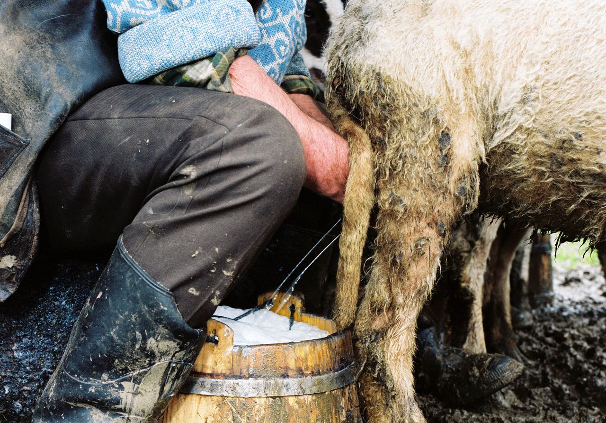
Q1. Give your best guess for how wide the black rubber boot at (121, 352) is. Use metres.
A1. 0.176

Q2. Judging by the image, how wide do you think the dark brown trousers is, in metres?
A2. 0.389

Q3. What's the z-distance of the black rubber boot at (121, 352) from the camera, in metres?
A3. 1.062

